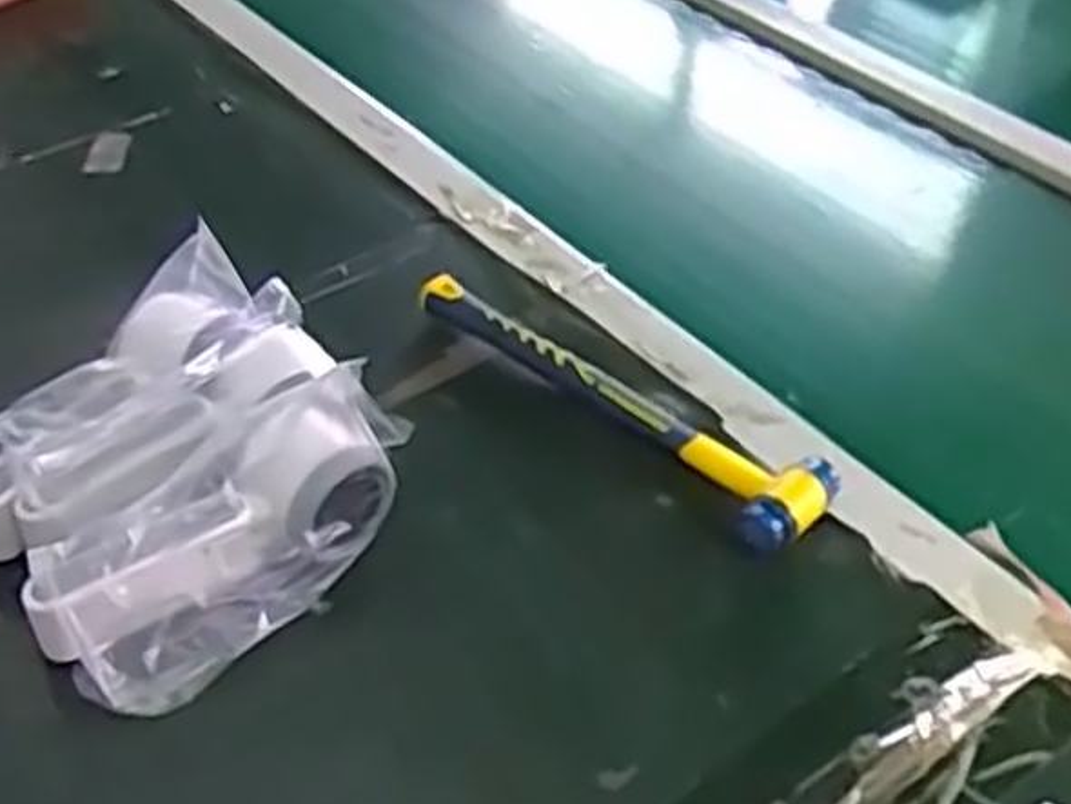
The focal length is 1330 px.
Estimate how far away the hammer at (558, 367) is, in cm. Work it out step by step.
Opposite edges: (419, 303), (829, 508)
Physical span across the view ≈ 23.8 cm
Span in pixels = √((829 - 419)² + (508 - 303)²) = 458 px
Distance from the camera = focal length × physical span / span in pixels = 1330 × 23.8 / 458 = 69.1 cm
